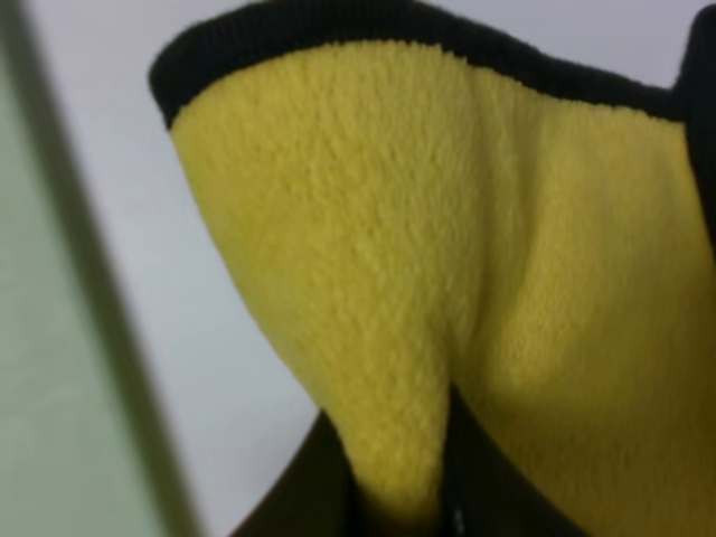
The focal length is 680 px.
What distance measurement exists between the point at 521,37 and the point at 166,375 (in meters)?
0.15

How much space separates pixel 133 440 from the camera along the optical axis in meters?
0.20

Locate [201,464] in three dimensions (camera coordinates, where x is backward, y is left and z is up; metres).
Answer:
(-0.201, 0.045, -0.059)

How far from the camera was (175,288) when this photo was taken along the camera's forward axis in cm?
20.1

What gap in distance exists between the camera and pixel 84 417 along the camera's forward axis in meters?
0.20

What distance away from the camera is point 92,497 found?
19.7 centimetres

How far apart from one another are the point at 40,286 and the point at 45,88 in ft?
0.19

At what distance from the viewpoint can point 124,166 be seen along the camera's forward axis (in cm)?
20.0

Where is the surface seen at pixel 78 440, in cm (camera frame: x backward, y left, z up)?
(-19.7, 8.0, -5.0)

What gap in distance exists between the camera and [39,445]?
0.20 m

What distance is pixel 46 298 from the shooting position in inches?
7.74

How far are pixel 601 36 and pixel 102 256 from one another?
16.2 centimetres

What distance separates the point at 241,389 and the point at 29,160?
0.294 feet

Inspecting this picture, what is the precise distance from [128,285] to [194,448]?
51 mm

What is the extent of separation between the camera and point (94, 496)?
0.648 ft

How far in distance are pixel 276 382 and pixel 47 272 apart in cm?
7.3

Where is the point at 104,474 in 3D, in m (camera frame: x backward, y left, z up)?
(-0.198, 0.072, -0.060)

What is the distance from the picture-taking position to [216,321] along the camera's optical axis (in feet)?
0.66
